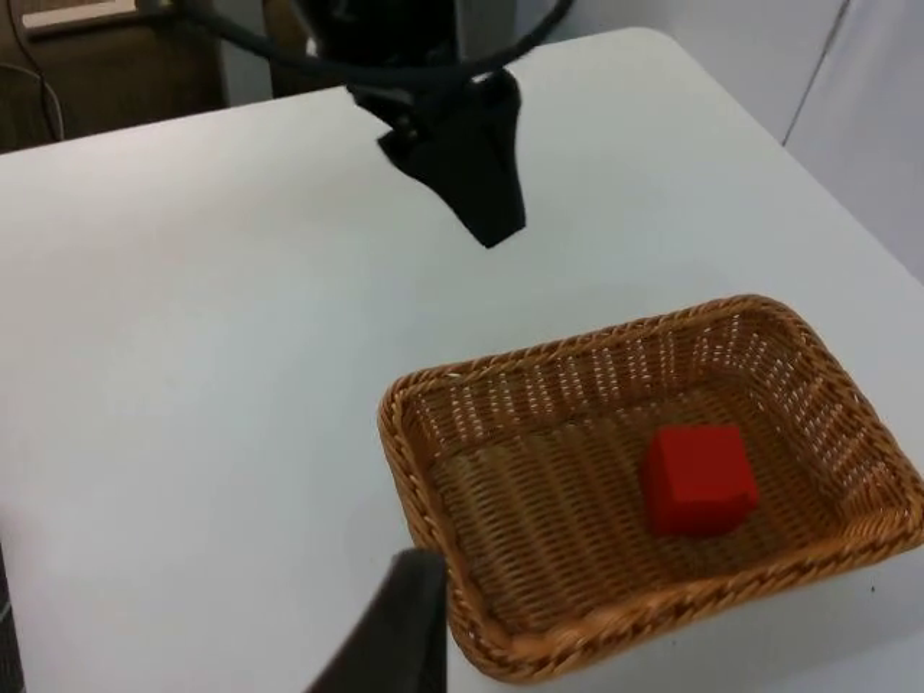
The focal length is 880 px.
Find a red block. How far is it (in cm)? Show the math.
Location: (698, 480)
Edges: (641, 481), (754, 481)
Span in the image = 754 - 641 = 113 px
True span ~ 6.6 cm
Depth = focal length * true span / span in the image = 880 * 6.6 / 113 = 51.4 cm
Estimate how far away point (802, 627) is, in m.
0.525
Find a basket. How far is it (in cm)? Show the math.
Location: (514, 451)
Edges: (603, 330), (705, 616)
Span in the image = sqrt((705 - 603)**2 + (616 - 330)**2) = 304 px
True span ~ 18.6 cm
Depth = focal length * true span / span in the image = 880 * 18.6 / 304 = 53.8 cm
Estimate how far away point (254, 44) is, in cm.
33.0
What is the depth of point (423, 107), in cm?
32.2
